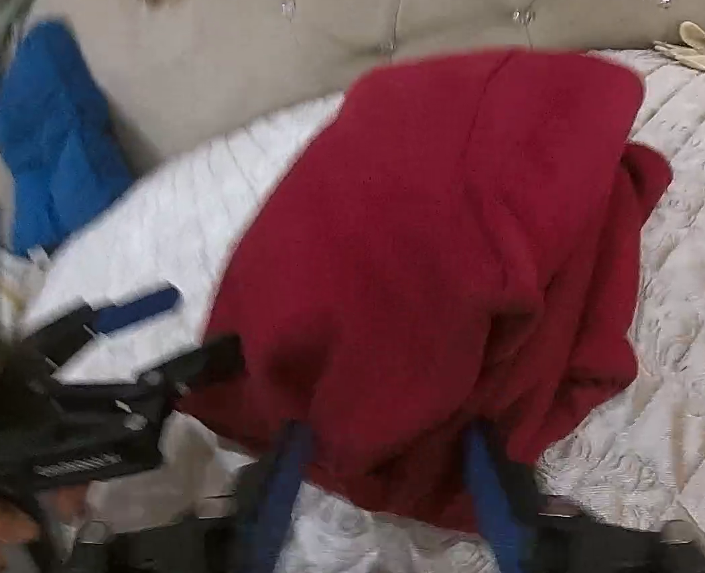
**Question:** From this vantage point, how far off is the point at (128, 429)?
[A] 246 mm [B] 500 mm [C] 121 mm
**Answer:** C

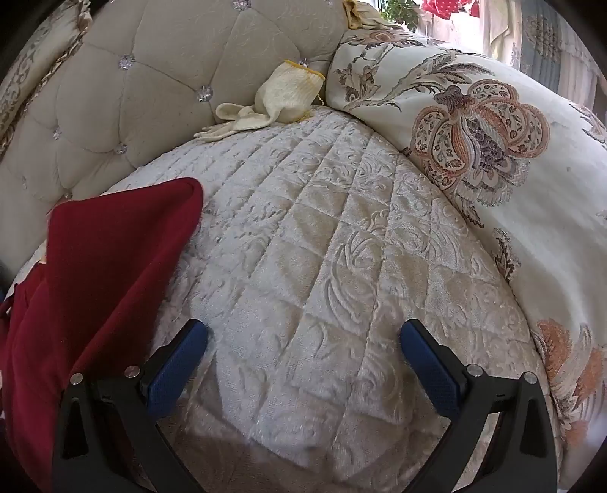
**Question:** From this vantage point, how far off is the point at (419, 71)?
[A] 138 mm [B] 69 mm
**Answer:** A

